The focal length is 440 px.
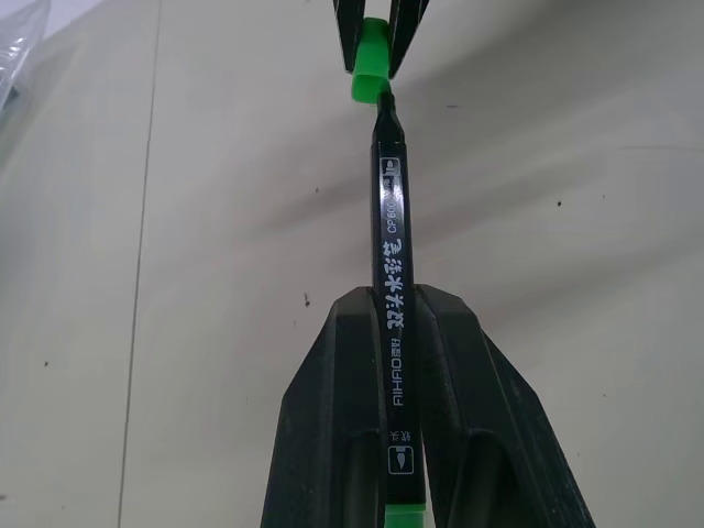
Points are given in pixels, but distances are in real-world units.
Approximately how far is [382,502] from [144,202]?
0.296 metres

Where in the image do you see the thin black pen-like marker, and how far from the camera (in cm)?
(391, 254), 9.5 cm

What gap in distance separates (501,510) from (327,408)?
2.8cm

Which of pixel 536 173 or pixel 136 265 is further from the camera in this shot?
pixel 136 265

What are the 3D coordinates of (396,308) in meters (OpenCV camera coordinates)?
(0.009, 0.009, 0.088)

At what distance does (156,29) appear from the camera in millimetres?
428

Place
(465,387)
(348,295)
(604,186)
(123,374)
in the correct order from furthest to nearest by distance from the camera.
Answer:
(123,374) > (604,186) > (348,295) > (465,387)

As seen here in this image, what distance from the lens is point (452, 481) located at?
2.49 inches

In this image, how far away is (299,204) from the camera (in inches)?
9.29

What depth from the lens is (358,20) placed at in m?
0.121

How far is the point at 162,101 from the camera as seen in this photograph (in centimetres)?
35.8

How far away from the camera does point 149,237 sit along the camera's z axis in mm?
285

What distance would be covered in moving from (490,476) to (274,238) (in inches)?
7.43

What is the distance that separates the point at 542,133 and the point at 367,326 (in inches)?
6.23

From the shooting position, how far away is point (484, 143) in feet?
0.664

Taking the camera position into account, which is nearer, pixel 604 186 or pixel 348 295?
pixel 348 295

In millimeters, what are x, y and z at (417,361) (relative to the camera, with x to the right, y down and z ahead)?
(12, 18, 82)

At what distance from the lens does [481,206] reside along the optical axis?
0.190 meters
